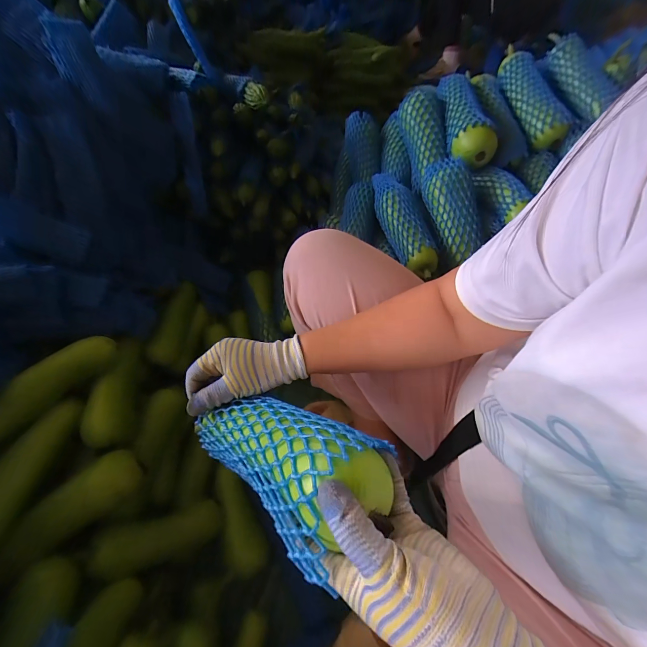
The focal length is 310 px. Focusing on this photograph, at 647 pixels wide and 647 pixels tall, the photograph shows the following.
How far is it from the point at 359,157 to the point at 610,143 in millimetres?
619

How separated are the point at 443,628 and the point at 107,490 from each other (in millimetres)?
415

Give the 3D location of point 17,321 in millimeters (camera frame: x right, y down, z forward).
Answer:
(-426, -2, 428)

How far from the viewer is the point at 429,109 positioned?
0.615 meters

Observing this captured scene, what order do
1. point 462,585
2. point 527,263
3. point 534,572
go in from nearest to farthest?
point 462,585
point 527,263
point 534,572

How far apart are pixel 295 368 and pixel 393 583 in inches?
8.24

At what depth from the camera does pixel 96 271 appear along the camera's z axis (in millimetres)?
520

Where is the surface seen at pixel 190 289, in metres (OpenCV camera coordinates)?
(-0.290, -0.075, 0.669)

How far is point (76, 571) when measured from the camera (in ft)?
1.258

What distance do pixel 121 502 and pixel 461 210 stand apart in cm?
69.2

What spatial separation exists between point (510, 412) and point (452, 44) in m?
1.901

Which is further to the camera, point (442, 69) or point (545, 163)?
point (442, 69)

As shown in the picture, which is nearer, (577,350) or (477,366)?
(577,350)

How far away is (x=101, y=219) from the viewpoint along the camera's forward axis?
0.535 m

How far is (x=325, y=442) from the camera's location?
0.230 metres

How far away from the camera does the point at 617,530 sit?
159mm

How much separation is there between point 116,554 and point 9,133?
61.5 cm

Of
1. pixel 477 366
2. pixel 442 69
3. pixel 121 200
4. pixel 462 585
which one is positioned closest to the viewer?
pixel 462 585

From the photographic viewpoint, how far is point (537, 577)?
26.6 cm

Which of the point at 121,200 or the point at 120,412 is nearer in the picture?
the point at 120,412

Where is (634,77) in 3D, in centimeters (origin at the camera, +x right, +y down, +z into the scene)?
(61.6, -48.6, 60.8)

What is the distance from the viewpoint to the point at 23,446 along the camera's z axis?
425 mm

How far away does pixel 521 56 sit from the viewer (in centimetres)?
63.6
